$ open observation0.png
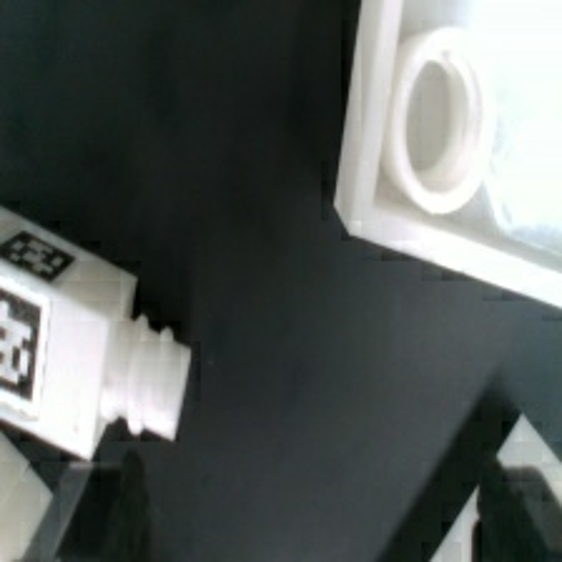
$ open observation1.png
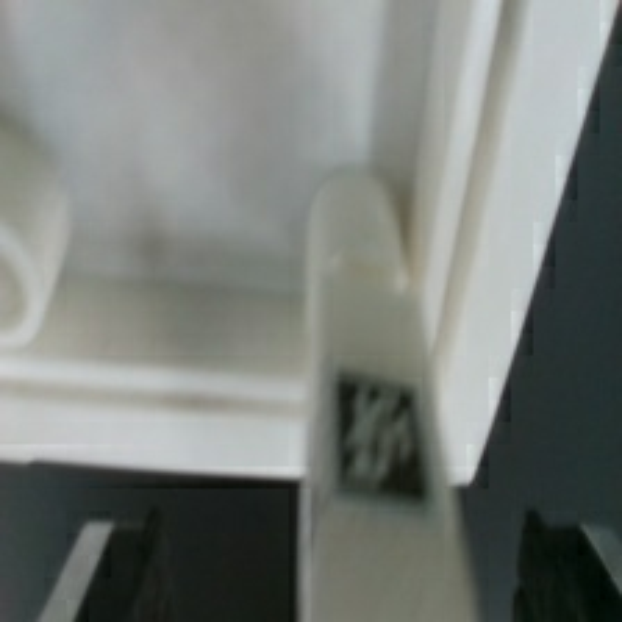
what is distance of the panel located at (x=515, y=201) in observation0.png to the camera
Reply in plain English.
The depth is 0.160 metres.
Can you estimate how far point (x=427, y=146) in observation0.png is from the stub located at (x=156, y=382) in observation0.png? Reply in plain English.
0.113 metres
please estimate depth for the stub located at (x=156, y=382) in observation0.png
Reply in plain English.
Approximately 0.140 metres.
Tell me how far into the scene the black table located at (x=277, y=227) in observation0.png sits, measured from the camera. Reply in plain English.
It's about 0.158 metres away.
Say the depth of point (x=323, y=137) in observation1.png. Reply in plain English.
It's 0.145 metres away.
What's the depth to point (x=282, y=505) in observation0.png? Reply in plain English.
It's roughly 0.175 metres from the lens.
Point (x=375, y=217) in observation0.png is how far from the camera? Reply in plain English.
Close to 0.127 metres.
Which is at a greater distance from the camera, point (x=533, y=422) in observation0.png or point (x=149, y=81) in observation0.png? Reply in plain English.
That would be point (x=533, y=422) in observation0.png.
